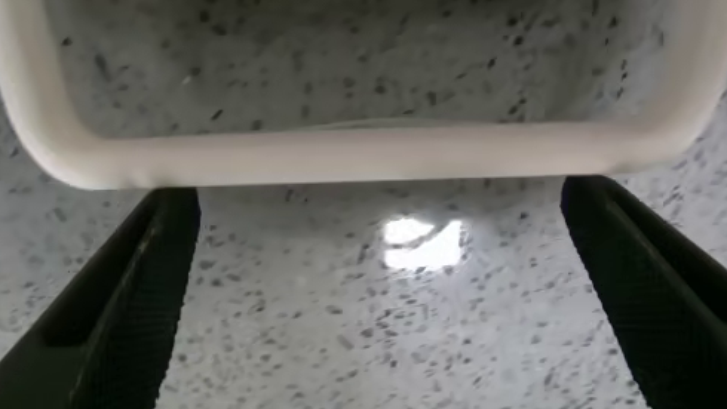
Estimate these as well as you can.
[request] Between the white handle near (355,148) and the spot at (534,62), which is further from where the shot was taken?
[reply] the spot at (534,62)
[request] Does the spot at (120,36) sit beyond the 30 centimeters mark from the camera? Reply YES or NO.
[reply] NO
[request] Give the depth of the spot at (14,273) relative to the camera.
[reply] 15.3 centimeters
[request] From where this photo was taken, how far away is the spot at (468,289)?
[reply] 15.5 centimeters
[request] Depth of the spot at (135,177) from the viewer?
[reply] 10.5 centimeters
